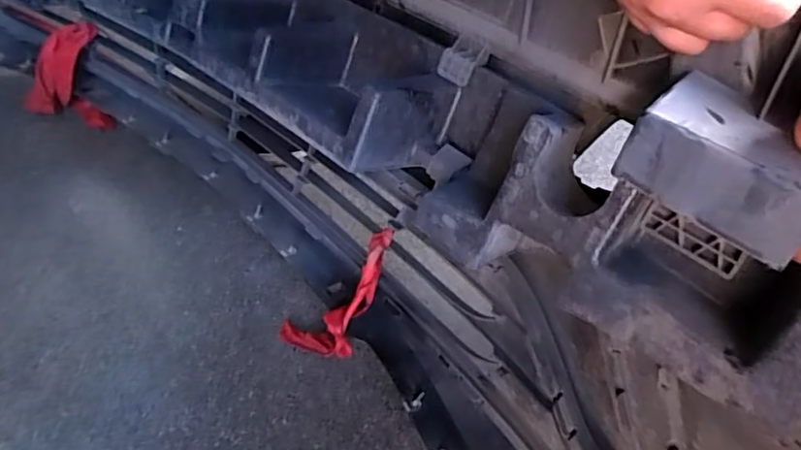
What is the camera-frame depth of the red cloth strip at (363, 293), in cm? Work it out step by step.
Edge pixels: (282, 338), (394, 228)
Actual size parallel to the image plane ~ 16.7 cm
Size in the image = sqrt((394 - 282)**2 + (338 - 228)**2) = 157 px
Focal length ~ 580 px
Depth = focal length * actual size / size in the image = 580 * 16.7 / 157 = 61.7 cm
